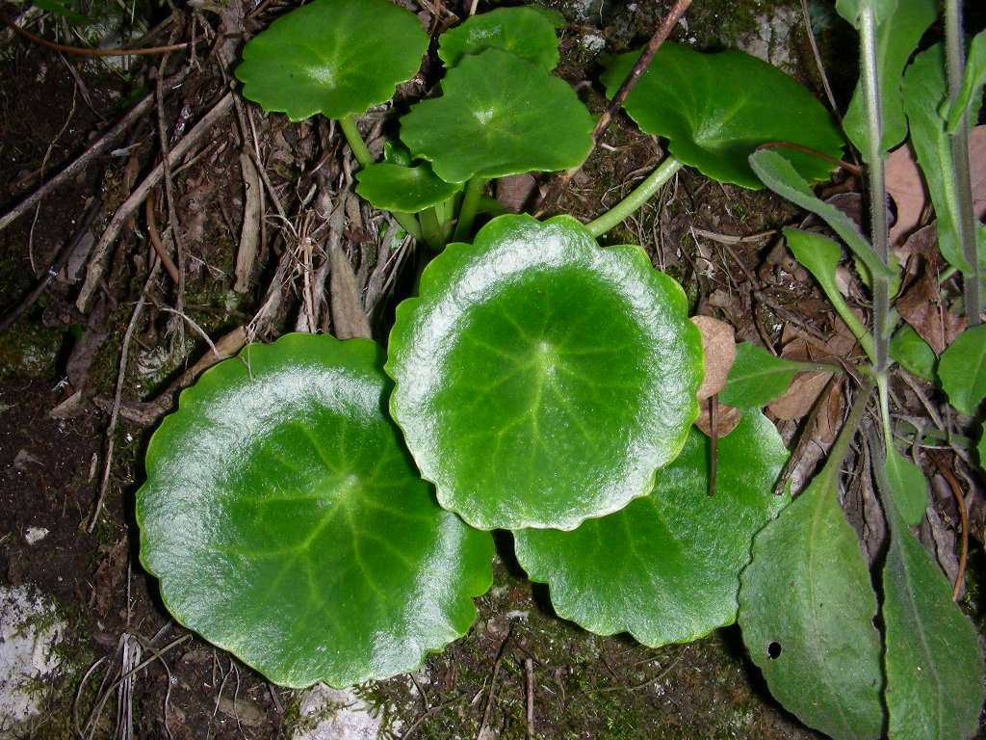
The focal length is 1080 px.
Please compute the straight-line distance between the thin stick at (x=119, y=394) and the green plant stem at (x=876, y=190). Use millimeters.

131

Find the distance between the curled dry leaf at (x=714, y=355) and the camera. Use millimeters.

176

distance from camera to pixel (x=929, y=611) in millimeters?

175

Range to the thin stick at (x=119, y=394) in millimeters?

188

